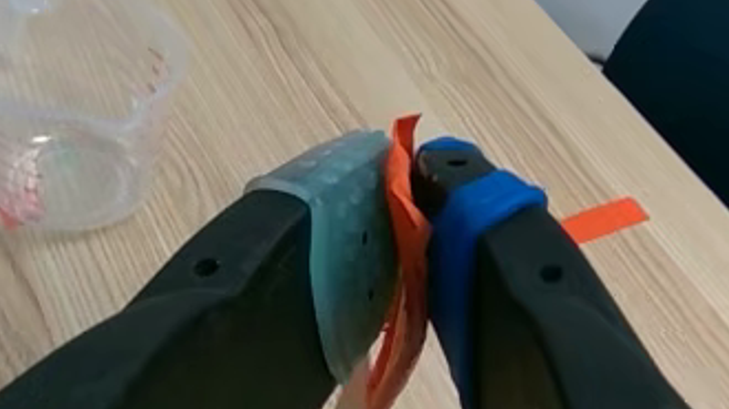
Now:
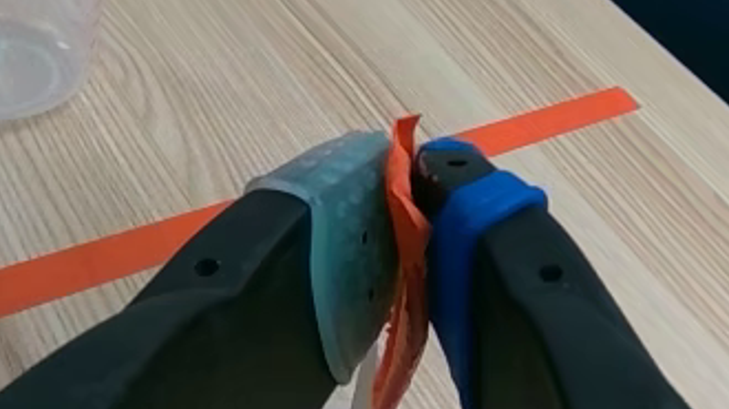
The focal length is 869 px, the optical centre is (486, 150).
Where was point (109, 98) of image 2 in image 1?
[167, 207]
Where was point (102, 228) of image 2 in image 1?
hidden
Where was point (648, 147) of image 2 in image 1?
[652, 259]
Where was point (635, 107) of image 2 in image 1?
[643, 218]
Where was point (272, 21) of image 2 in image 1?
[315, 129]
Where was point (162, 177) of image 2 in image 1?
hidden
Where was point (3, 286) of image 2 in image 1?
hidden
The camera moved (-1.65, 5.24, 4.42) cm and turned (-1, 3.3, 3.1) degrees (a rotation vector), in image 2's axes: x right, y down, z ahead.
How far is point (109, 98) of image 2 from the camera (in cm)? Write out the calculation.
Same point in image 1: (167, 207)
Lens distortion: small
Without the rotation = (167, 207) rotated by (1, -3.3, -3.1) degrees = (113, 212)
Disparity in y = 212 - 98 = 114 px
Pixels from centre = 212 - 150 = 62 px
Depth = (focal length * move down - pixels from centre * move ahead) / disparity = (869 * 5.24 - 62 * 4.42) / 114 = (4553.56 - 274.04) / 114 = 4279.52 / 114 = 37.5 cm
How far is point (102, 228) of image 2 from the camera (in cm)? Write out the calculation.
Same point in image 1: hidden, so can't triangulate
Depth by eye ~ 32.3 cm
